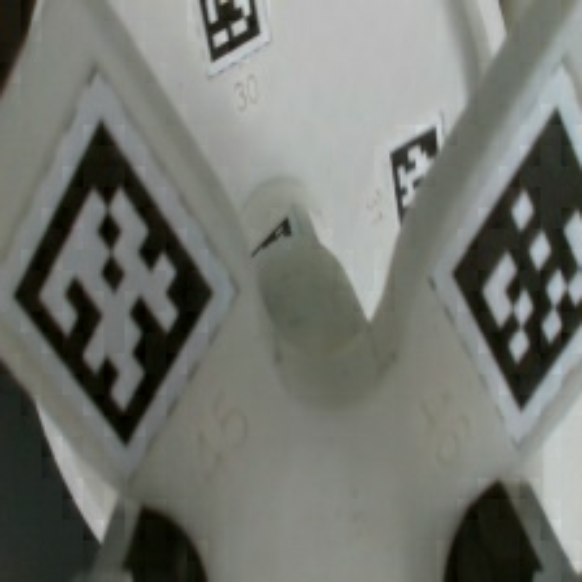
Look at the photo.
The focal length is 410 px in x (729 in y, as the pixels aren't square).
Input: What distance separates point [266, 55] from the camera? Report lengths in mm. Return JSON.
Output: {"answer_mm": 162}
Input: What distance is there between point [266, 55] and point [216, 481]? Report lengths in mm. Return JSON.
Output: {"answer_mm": 117}
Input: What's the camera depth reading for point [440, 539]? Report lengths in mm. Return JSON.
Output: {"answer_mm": 74}
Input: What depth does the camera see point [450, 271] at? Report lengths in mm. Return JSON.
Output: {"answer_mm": 62}
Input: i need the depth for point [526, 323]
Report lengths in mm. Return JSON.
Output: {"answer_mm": 65}
